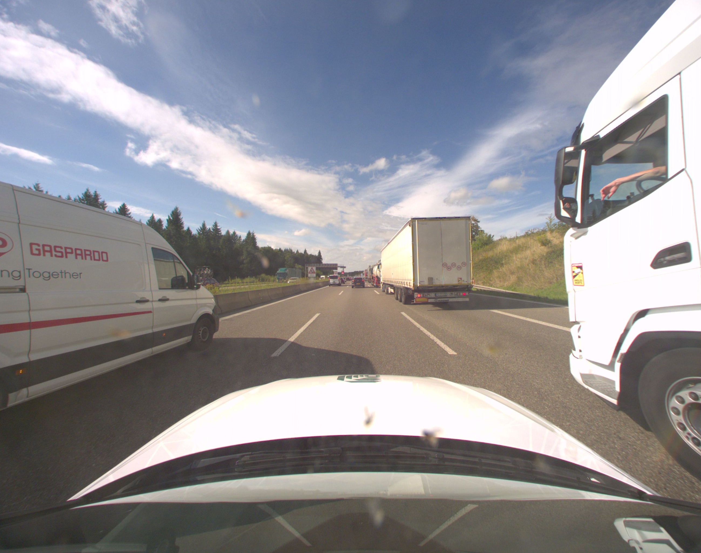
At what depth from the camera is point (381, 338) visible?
6.49 metres

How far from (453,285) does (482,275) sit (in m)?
22.0

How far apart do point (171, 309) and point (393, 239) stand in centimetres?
1333

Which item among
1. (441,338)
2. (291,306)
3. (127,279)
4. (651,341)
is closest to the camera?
(651,341)

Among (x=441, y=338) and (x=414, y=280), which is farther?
(x=414, y=280)

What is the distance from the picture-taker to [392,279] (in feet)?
56.9

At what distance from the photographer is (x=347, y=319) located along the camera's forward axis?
9320 mm

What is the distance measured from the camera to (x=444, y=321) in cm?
848

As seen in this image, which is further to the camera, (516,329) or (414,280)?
(414,280)

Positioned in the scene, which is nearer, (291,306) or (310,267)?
(291,306)

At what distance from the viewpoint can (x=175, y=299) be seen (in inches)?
195

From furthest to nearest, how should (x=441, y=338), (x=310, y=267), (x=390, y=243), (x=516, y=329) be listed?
(x=310, y=267), (x=390, y=243), (x=516, y=329), (x=441, y=338)

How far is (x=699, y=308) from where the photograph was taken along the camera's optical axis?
6.05 feet

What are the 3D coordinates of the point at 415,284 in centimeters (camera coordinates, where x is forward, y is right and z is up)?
(1112, 281, -31)

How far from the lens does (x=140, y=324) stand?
13.4ft

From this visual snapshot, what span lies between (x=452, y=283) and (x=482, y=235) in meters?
38.9

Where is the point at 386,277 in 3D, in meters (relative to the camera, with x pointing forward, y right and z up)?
(21.13, 2.97, -0.09)

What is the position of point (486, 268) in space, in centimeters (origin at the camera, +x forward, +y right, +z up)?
(3042, 1597, 92)

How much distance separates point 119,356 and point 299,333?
3874 millimetres

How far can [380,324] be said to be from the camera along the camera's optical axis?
821 centimetres

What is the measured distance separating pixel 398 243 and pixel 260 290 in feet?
32.1

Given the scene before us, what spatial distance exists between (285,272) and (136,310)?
2581 inches

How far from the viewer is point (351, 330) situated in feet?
24.6
